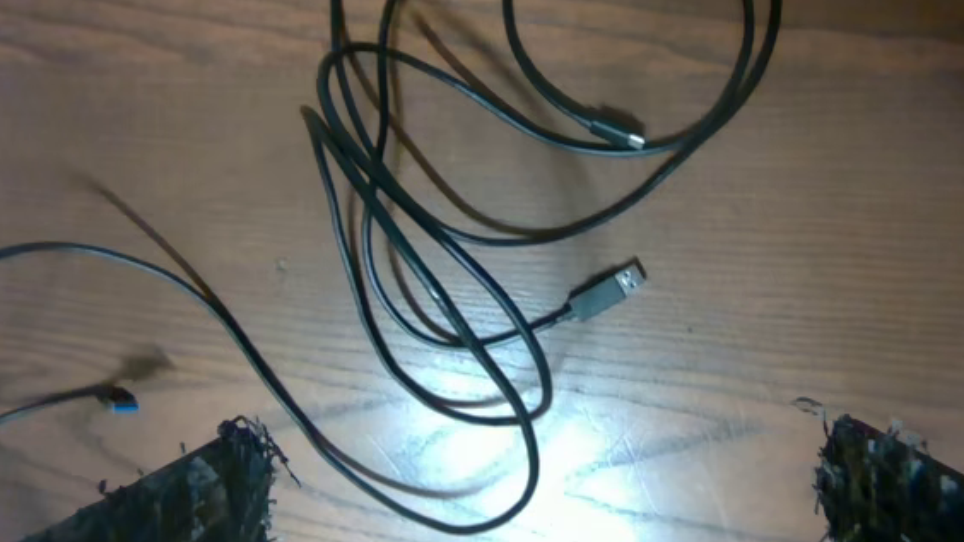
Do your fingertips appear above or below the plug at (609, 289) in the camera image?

Below.

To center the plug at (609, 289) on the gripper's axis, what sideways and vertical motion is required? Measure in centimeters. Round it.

Right: 4 cm; down: 5 cm.

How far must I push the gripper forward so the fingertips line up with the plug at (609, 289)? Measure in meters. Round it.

0.18 m.

